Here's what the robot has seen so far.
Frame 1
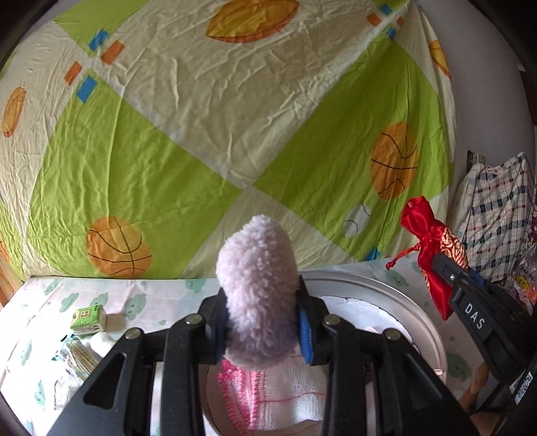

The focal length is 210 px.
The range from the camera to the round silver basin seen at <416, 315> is 19.0 cm.
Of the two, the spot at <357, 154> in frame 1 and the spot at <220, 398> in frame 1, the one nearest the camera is the spot at <220, 398> in frame 1.
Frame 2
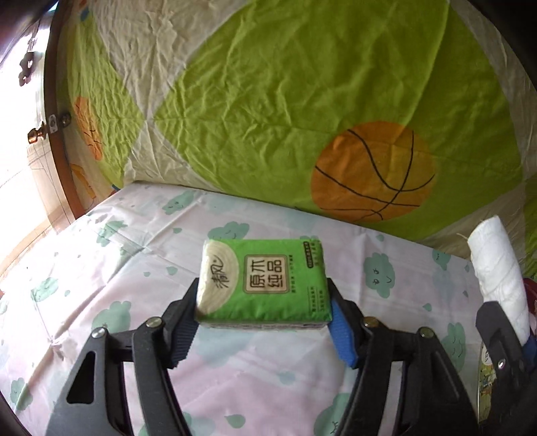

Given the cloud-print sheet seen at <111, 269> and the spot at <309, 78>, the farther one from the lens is the cloud-print sheet seen at <111, 269>.
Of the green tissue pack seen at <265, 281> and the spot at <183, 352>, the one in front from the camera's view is the spot at <183, 352>.
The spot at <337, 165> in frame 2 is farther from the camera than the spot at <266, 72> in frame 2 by 4.3 cm.
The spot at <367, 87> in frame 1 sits 26.5 cm from the camera.
